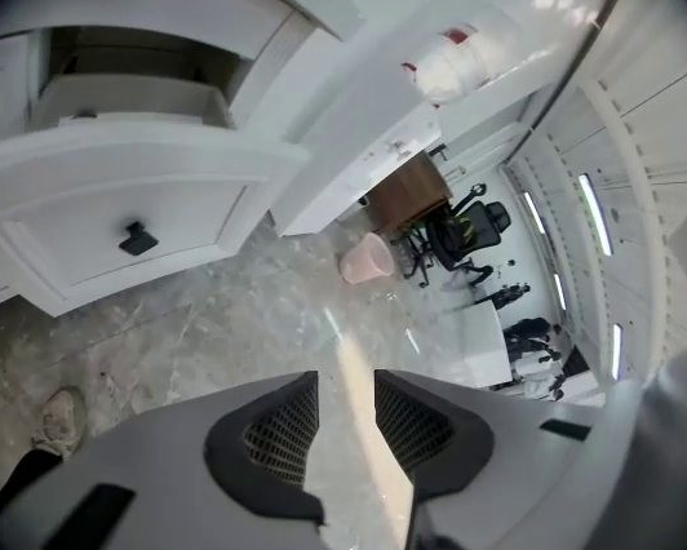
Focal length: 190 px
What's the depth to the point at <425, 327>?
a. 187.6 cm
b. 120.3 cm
a.
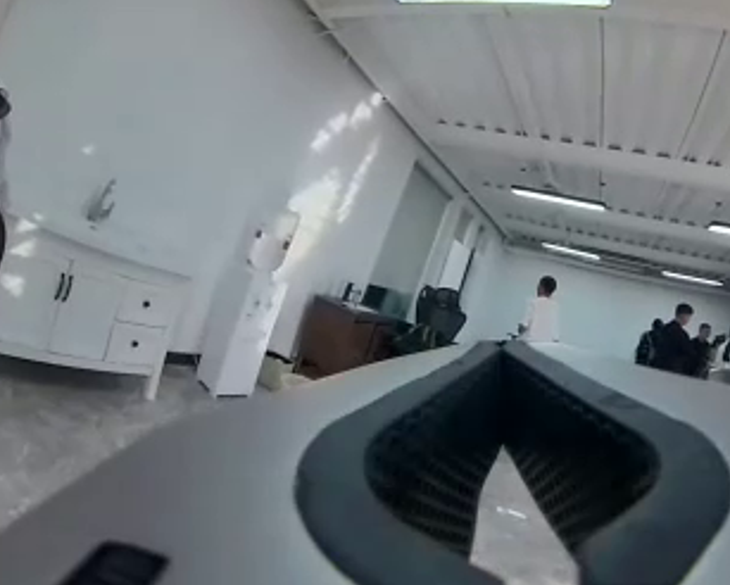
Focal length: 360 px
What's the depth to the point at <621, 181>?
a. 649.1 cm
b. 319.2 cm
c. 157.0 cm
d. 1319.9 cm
b.
